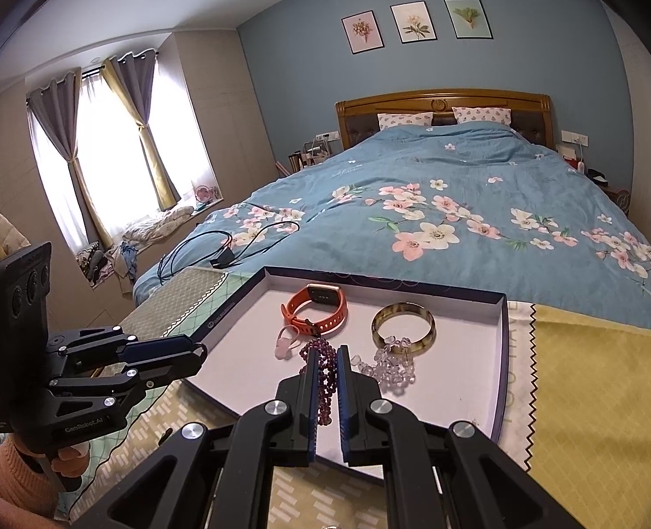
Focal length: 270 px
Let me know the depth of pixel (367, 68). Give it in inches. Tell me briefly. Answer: Relative to the camera, pixel (367, 68) sits at a depth of 71.5 in.
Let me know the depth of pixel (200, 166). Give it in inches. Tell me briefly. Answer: Relative to the camera, pixel (200, 166) sits at a depth of 89.2 in.
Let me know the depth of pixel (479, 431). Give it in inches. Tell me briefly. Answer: Relative to the camera, pixel (479, 431) sits at a depth of 2.3 in.
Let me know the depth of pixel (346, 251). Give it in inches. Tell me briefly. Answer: Relative to the camera, pixel (346, 251) sits at a depth of 20.7 in.
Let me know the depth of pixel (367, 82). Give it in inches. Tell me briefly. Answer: Relative to the camera, pixel (367, 82) sits at a depth of 74.5 in.
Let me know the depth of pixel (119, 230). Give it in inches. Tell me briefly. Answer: Relative to the camera, pixel (119, 230) sits at a depth of 74.6 in.
